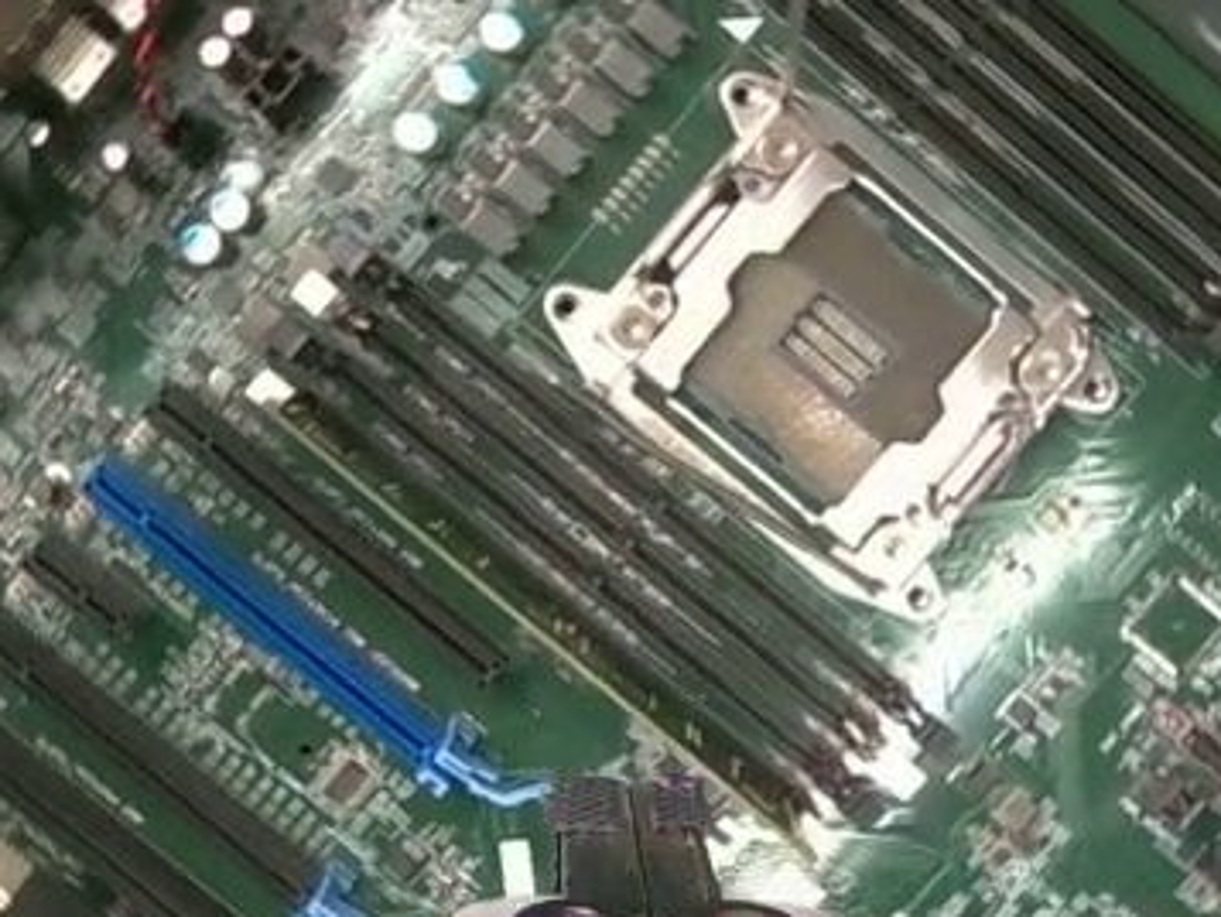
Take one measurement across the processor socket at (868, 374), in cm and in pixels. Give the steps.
Real span ≈ 8.3 cm
Edge pixels: (679, 216), (994, 479)
Span in pixels = √((994 − 679)² + (479 − 216)²) = 410 px
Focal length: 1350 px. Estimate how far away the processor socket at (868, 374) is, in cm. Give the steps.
Depth = focal length × real span / span in pixels = 1350 × 8.3 / 410 = 27.3 cm
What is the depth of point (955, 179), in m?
0.274
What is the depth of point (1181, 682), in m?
0.279
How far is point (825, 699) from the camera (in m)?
0.278
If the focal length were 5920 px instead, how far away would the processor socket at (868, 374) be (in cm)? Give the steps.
Depth = focal length × real span / span in pixels = 5920 × 8.3 / 410 = 119.8 cm
